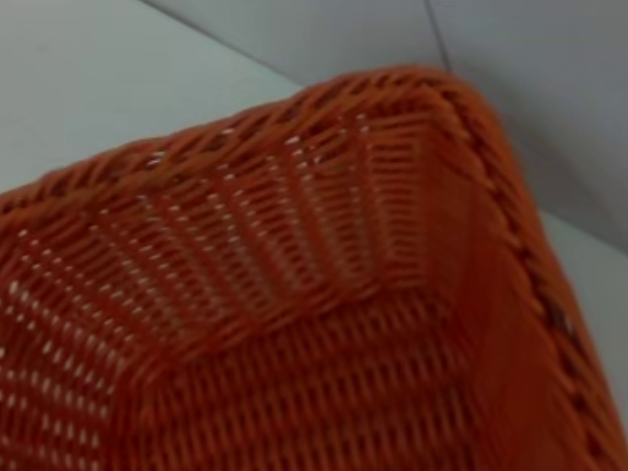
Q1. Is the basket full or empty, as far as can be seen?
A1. Empty

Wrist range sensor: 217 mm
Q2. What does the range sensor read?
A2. 217 mm

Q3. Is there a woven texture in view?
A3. Yes, a woven texture is clearly visible.

Q4. Let me know the depth of pixel (577, 341). (in cm) A rough figure will do. Leave out the unit.
A4. 29

Q5. Looking at this photo, what's the depth of pixel (470, 291), in cm? A rough figure will do. Leave out the unit.
A5. 37

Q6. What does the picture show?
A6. A slightly blurry close-up looks down into an orange-red woven basket with a braided rim, set against pale grey and white surfaces.

Q7. how far apart pixel (593, 196) and the orange basket at (295, 447)
(in cm) A rough figure will do. Leave out the unit.
A7. 14

